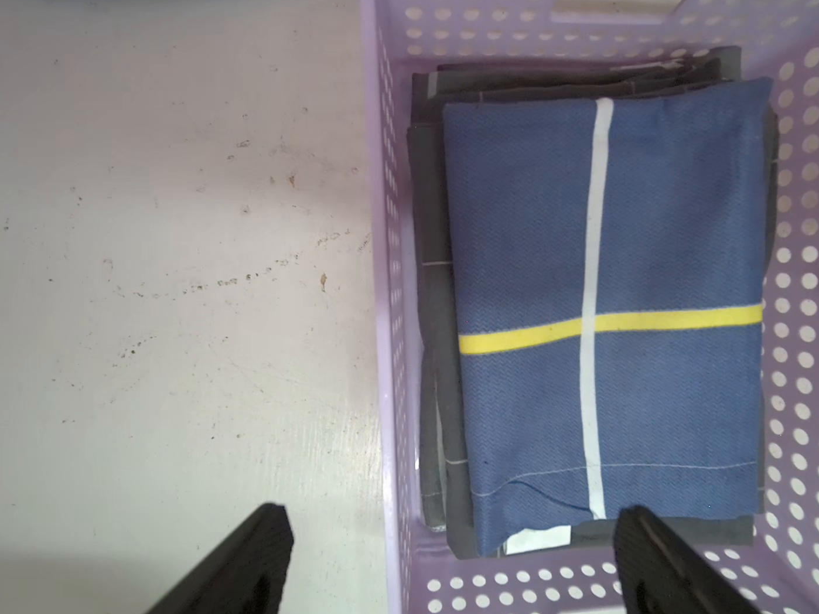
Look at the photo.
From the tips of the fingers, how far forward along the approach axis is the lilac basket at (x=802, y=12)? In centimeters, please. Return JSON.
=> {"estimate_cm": 18.4}
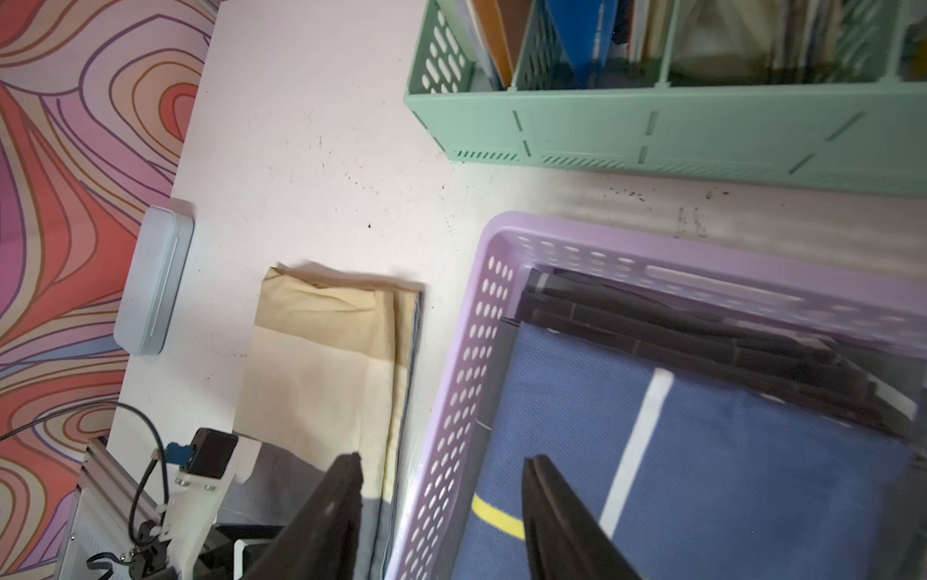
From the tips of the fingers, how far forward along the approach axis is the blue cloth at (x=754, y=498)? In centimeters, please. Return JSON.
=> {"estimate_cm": 2.7}
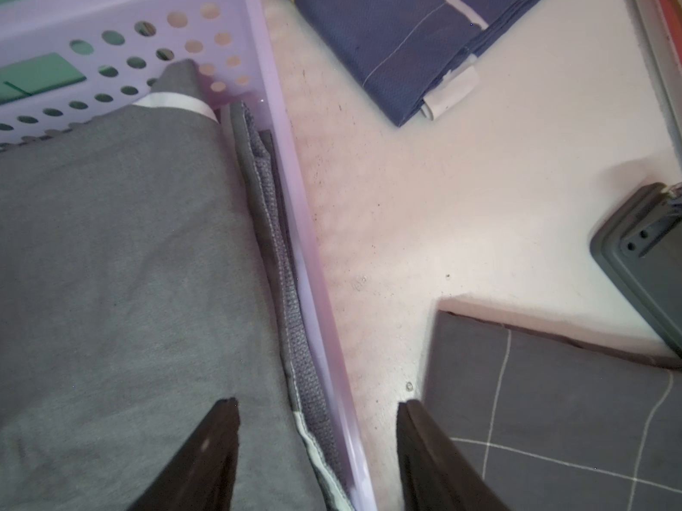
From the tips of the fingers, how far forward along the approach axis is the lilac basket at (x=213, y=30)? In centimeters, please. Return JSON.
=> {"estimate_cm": 11.0}
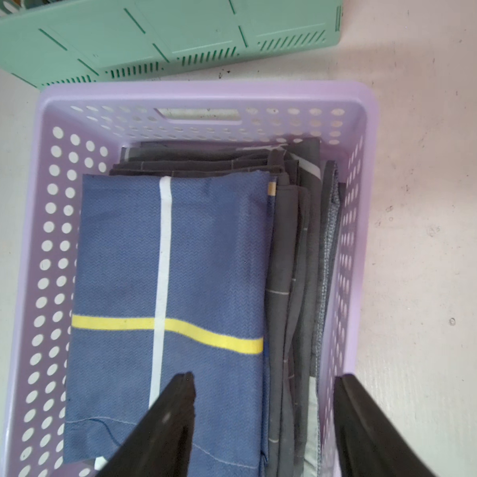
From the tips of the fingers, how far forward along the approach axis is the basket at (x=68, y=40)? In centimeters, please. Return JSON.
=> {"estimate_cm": 22.1}
